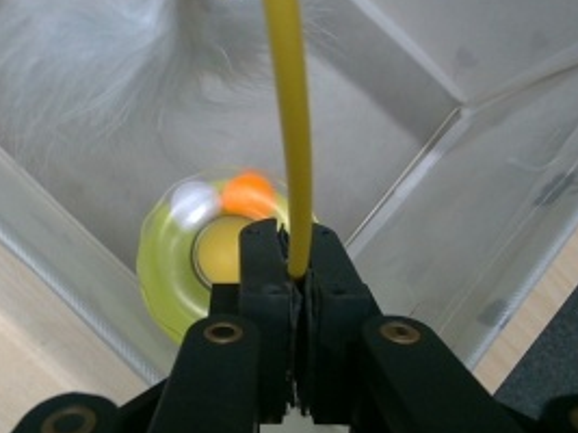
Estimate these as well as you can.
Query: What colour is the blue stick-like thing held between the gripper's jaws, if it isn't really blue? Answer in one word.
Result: Yellow
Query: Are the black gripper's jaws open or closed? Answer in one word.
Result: Closed
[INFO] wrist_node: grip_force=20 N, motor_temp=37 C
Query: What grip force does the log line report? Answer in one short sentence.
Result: The log line reports a grip force of 20 N.
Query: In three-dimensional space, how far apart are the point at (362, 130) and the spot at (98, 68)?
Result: 8.0 in
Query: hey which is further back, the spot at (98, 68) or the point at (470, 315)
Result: The spot at (98, 68)
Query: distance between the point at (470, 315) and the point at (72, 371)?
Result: 10.6 in
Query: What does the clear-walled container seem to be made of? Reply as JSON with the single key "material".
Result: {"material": "plastic"}
